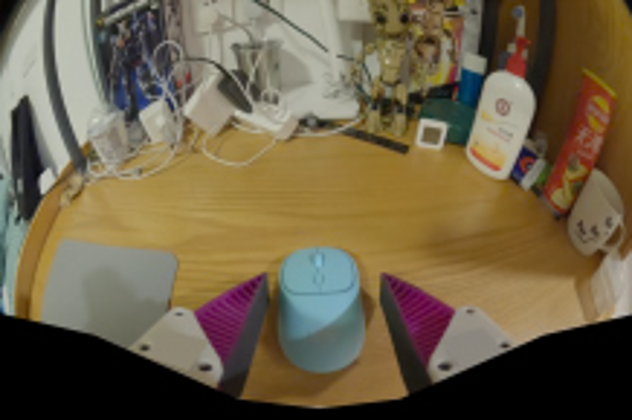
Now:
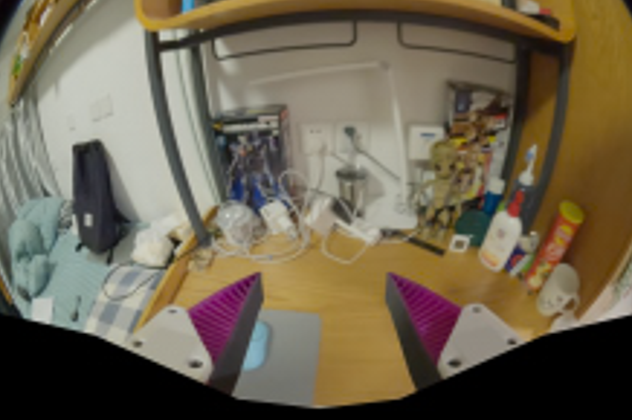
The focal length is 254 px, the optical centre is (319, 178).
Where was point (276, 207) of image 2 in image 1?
[157, 105]
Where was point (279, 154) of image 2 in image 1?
[160, 34]
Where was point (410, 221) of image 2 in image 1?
[347, 108]
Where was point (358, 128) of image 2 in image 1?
out of view
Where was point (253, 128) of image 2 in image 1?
[132, 9]
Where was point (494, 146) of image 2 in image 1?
[464, 11]
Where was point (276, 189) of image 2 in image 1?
[159, 83]
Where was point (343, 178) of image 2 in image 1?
[241, 49]
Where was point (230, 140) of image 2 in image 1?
[110, 33]
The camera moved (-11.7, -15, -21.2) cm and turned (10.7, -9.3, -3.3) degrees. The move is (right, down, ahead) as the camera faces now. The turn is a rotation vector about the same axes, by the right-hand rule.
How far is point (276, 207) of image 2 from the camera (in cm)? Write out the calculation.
Same point in image 1: (157, 105)
Lens distortion: too large to triangulate
Depth by eye: about 66.7 cm
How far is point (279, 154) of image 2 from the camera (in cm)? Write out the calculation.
Same point in image 1: (160, 34)
Lens distortion: too large to triangulate
Depth by eye: about 63.0 cm
